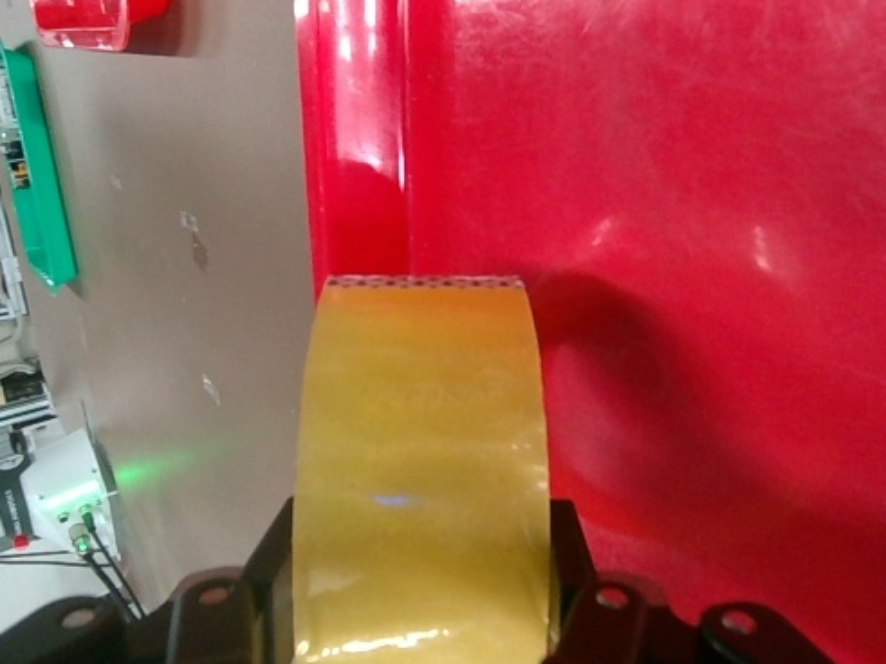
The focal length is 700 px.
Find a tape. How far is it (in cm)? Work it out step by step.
Location: (423, 482)
Edge pixels: (296, 495), (547, 495)
Size in pixels = 547 − 296 = 251 px
Real size ≈ 4.8 cm
Depth = focal length × real size ÷ size in pixels = 700 × 4.8 ÷ 251 = 13.4 cm
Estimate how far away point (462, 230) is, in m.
0.234
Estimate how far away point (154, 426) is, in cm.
73.0
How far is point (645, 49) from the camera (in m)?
0.163
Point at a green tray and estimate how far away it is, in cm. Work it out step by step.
Location: (46, 224)
Edge pixels: (0, 39), (56, 291)
Size in pixels = √((56 − 0)² + (291 − 39)²) = 258 px
Real size ≈ 32.1 cm
Depth = focal length × real size ÷ size in pixels = 700 × 32.1 ÷ 258 = 87.1 cm
